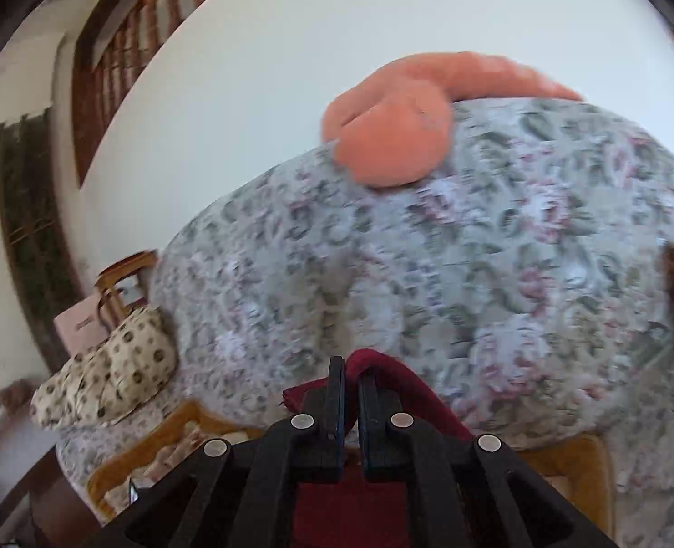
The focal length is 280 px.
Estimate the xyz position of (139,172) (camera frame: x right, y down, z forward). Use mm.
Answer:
(-967, -518, 1068)

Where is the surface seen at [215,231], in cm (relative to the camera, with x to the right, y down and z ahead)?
(-28.9, -10.5, 61.8)

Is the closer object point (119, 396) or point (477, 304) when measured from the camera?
point (477, 304)

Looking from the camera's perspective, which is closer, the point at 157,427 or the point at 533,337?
the point at 533,337

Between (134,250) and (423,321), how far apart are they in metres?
1.538

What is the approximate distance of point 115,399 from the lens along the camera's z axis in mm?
541

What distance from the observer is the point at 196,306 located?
70.3 centimetres

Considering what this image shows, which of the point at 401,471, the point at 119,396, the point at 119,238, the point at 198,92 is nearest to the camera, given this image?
the point at 401,471

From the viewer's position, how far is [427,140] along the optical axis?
0.332 meters

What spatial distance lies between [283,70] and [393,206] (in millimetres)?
625

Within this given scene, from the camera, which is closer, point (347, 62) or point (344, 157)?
point (344, 157)

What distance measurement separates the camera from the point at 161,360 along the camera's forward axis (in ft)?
2.227

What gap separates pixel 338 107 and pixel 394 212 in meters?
0.267

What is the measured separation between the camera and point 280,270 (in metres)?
0.544

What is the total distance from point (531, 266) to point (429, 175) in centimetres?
19.9

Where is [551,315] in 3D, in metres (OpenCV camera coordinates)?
(0.302, 0.053, 0.309)

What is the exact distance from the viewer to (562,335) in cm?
29.4

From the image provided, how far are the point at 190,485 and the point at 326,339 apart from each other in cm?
45.7

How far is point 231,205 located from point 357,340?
0.390 m

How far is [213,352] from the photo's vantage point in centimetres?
67.3

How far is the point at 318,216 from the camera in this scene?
482 mm

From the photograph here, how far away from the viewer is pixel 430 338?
1.334ft

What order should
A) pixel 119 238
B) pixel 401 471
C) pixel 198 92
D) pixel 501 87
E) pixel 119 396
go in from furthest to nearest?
pixel 119 238, pixel 198 92, pixel 119 396, pixel 501 87, pixel 401 471
